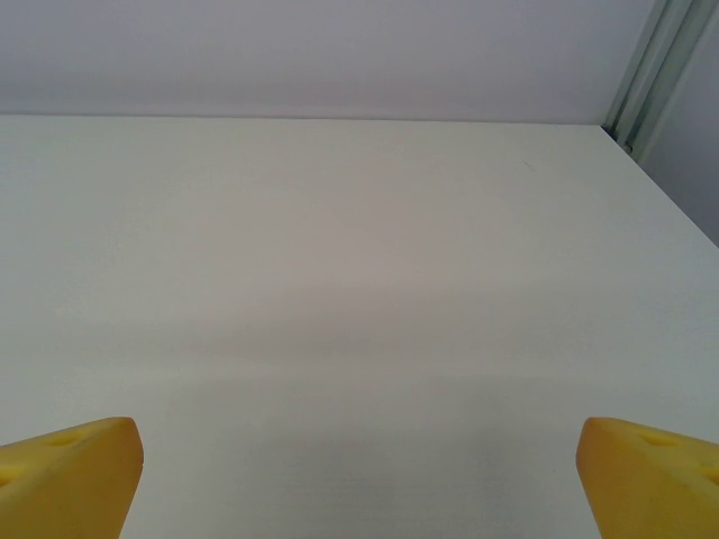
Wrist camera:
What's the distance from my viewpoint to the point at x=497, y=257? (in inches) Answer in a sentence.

Measured from the camera, the point at x=497, y=257 is 11.1 in away.

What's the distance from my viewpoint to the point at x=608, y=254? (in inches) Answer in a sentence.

Measured from the camera, the point at x=608, y=254 is 11.3 in away.

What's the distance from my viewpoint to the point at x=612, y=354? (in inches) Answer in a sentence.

Measured from the camera, the point at x=612, y=354 is 9.0 in away.

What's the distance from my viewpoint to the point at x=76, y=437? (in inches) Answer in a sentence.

Measured from the camera, the point at x=76, y=437 is 3.1 in away.

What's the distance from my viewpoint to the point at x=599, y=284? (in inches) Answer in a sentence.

Measured from the camera, the point at x=599, y=284 is 10.4 in away.

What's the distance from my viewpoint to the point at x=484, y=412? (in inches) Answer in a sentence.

Measured from the camera, the point at x=484, y=412 is 7.9 in away.

